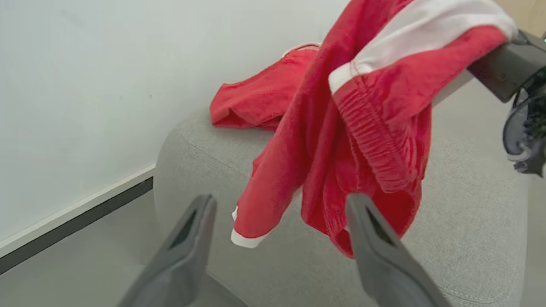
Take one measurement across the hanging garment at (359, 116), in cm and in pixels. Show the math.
Physical size ~ 7.9 cm
Edge pixels: (300, 84), (428, 155)
Size in pixels = sqrt((428 - 300)**2 + (155 - 84)**2) = 146 px
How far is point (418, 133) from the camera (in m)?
0.162
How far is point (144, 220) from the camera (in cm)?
78.8
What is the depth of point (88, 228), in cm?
74.8
